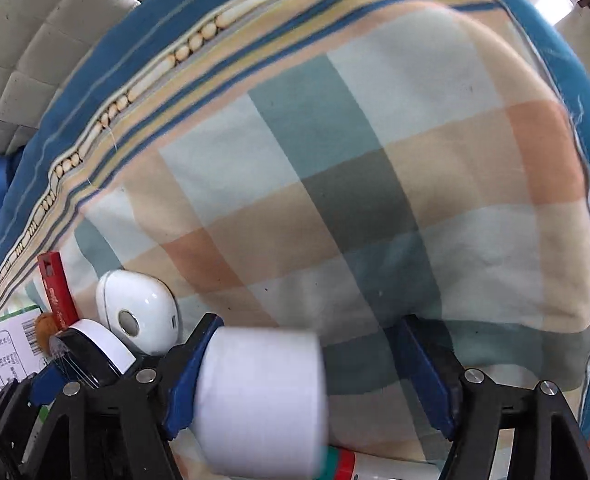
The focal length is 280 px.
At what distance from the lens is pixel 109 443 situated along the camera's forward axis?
5.6 centimetres

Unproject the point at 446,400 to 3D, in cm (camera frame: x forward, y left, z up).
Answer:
(6.2, -4.2, -4.5)

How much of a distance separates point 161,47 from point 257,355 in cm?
12.3

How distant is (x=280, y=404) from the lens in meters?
0.079

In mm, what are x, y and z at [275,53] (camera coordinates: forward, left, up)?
(77, 7, 60)

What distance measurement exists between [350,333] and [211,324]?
0.056 meters

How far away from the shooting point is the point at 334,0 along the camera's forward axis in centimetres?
6.3

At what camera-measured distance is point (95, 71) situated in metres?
0.091

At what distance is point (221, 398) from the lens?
3.07 inches

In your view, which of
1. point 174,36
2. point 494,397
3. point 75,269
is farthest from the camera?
point 75,269

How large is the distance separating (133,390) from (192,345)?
2.9cm

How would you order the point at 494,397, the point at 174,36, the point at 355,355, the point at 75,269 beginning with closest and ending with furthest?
the point at 494,397 → the point at 174,36 → the point at 355,355 → the point at 75,269

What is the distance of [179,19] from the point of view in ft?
0.248

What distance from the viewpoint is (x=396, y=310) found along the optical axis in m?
0.103

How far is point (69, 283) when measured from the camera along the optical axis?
14.6 cm

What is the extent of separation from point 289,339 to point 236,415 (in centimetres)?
3.4

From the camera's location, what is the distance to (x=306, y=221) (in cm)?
9.8

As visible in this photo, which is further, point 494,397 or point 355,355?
point 355,355

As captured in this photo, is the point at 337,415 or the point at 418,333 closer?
the point at 418,333

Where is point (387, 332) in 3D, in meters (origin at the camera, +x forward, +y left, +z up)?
(0.107, -0.037, -0.038)

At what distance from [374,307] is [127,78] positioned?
0.468 feet

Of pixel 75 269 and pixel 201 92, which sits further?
pixel 75 269

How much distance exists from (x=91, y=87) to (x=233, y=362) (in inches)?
5.41
